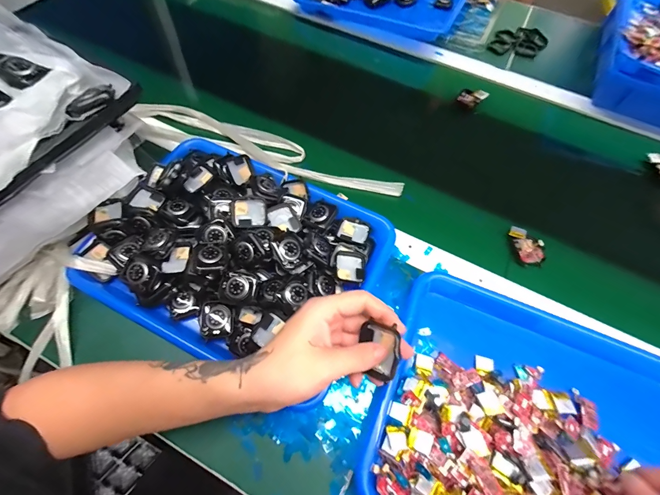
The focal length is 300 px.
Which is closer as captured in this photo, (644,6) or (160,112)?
(160,112)

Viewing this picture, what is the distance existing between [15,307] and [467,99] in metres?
0.71

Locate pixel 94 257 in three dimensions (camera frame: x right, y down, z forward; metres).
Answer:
(-0.283, 0.013, 0.357)

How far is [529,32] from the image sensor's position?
650mm

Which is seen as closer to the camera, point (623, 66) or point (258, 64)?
point (623, 66)

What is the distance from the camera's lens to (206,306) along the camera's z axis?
339mm

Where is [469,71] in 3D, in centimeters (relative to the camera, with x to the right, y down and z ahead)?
(27.5, -34.8, 61.6)

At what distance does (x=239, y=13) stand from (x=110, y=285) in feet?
2.73

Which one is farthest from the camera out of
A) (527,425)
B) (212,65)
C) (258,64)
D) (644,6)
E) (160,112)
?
(258,64)

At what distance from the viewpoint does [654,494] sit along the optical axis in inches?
9.21

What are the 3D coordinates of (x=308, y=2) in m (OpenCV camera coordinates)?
(-0.046, -0.510, 0.643)

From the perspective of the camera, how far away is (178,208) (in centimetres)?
37.5

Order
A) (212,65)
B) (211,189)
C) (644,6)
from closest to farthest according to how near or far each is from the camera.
(211,189), (644,6), (212,65)

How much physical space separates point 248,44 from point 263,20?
80 millimetres

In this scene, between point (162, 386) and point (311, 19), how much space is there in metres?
0.72

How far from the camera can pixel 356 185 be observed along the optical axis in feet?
1.49

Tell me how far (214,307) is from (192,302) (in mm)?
33

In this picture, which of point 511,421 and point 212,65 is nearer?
point 511,421

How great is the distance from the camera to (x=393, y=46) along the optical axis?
25.03 inches

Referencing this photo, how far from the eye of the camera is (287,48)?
3.468 feet

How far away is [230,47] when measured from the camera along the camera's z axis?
919mm

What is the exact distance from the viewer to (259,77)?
110.1 centimetres

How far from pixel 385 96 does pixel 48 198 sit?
1140 millimetres
